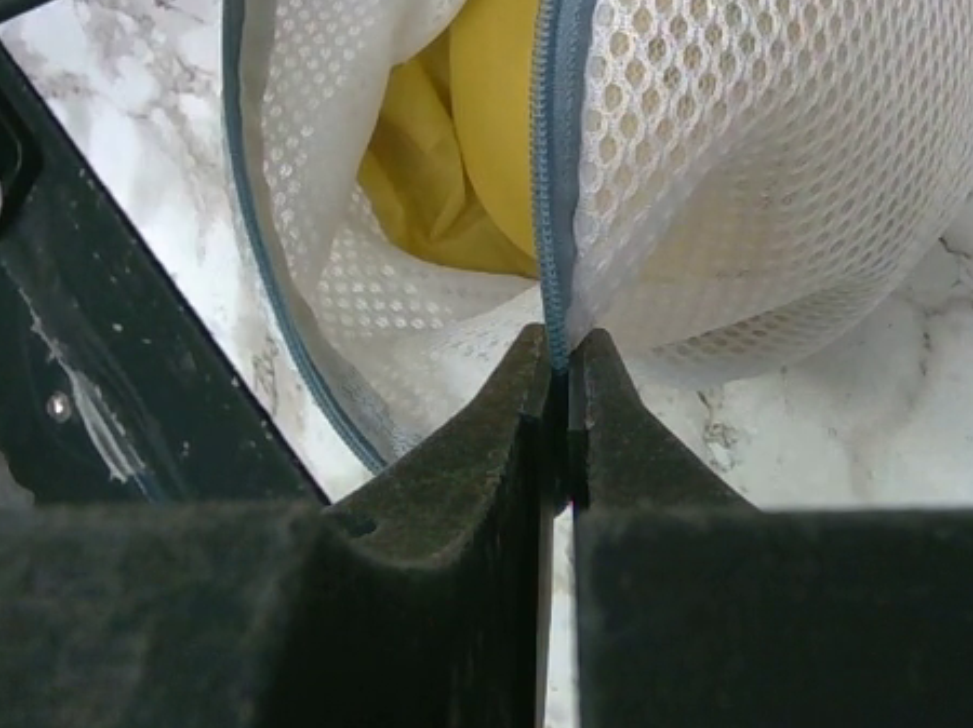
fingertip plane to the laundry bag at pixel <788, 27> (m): 0.022
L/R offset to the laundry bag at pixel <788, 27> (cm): right: 3.2
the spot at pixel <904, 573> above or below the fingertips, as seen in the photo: below
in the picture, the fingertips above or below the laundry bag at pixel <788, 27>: below
